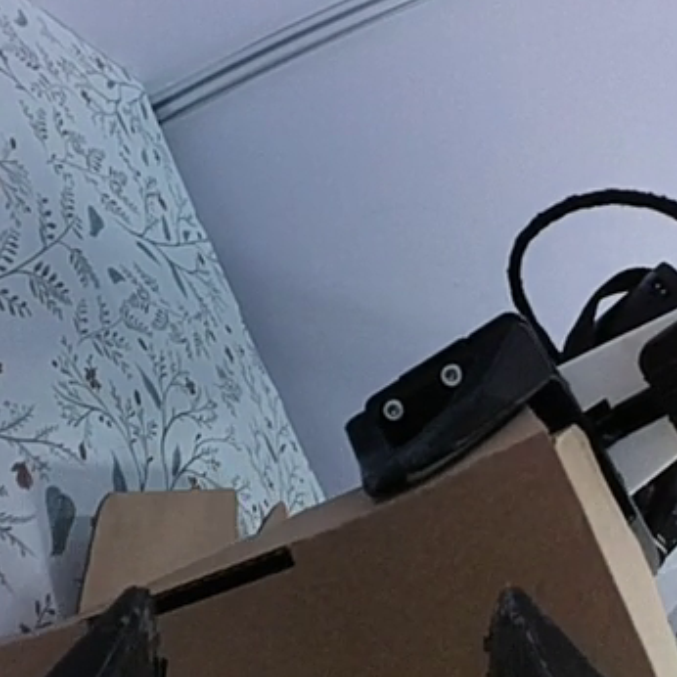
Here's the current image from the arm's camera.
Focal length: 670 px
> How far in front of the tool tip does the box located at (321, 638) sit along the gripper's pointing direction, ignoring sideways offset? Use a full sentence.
Along the tool axis, the box located at (321, 638) sits beyond the tool tip by 3 centimeters.
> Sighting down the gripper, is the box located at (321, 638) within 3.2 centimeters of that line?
Nope
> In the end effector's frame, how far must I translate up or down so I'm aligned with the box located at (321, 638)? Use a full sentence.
The gripper's vertical error to the box located at (321, 638), expressed in its own frame, is 5 centimeters down.
